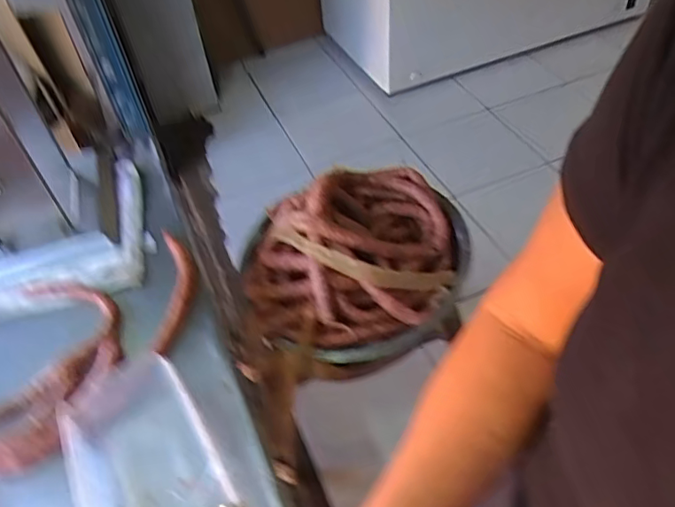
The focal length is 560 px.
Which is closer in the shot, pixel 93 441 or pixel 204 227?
pixel 93 441

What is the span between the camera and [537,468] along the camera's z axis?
319mm

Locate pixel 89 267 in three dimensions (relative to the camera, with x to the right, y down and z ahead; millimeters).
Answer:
(-418, 23, 939)

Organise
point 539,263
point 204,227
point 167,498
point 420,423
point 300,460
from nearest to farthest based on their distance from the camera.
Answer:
point 539,263 < point 420,423 < point 167,498 < point 300,460 < point 204,227

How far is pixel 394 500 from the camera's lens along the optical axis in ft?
1.241

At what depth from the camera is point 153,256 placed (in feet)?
3.211

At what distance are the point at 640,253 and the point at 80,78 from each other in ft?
6.081

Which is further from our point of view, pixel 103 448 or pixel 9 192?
pixel 9 192

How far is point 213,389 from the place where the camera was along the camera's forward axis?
30.21 inches

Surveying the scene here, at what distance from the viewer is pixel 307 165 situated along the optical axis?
6.970 ft

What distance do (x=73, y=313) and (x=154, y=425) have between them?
25.9 cm

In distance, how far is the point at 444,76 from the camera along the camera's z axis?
7.220ft

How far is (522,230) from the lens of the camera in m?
1.805

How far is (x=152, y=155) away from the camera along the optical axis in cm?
108.1

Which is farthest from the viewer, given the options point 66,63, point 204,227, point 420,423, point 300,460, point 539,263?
point 204,227

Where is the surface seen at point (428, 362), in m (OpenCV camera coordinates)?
(0.222, 0.266, 1.366)

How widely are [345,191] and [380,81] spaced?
109.7cm

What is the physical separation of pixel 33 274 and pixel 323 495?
81.4cm

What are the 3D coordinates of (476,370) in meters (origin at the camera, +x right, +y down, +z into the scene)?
(0.099, 0.084, 0.398)

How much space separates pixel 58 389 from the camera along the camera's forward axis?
773mm

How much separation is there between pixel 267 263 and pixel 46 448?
0.446m

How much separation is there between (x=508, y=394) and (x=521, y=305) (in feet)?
0.215

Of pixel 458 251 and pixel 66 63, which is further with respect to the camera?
pixel 66 63
